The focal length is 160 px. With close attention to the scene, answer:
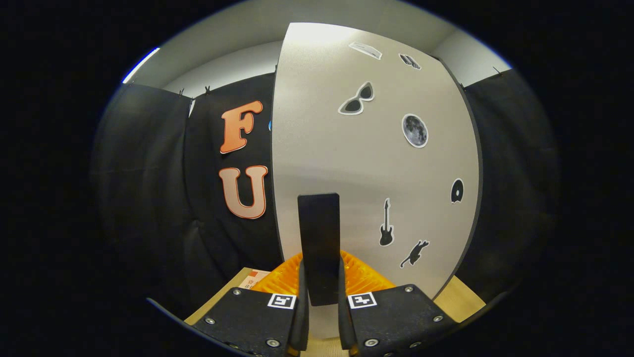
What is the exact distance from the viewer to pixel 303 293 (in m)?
0.08

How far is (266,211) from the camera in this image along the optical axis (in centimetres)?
73.5

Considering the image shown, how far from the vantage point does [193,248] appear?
0.64m

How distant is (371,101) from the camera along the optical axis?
0.16 m

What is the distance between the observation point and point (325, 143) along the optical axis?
0.16m

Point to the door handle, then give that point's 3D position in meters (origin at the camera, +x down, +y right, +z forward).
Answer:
[320,248], at (0.058, -0.001, 0.122)

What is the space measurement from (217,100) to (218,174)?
1.742ft

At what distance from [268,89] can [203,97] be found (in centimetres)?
52.9

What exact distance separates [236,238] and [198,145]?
26.01 inches

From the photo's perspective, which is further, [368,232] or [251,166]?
[251,166]

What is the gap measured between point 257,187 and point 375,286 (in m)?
0.73

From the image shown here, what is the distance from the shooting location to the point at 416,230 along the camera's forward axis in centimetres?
17.5

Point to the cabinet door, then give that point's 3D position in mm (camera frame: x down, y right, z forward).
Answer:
(366, 163), at (-25, 47, 163)

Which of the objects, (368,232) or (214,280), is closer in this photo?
(368,232)

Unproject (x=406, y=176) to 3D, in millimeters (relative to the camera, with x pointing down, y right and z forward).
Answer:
(-11, 98, 168)

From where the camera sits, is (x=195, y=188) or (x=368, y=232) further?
(x=195, y=188)

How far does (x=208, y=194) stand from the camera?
0.76 meters

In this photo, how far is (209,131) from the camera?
0.72m

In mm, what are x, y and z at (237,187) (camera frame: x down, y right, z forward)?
(15, -419, 742)
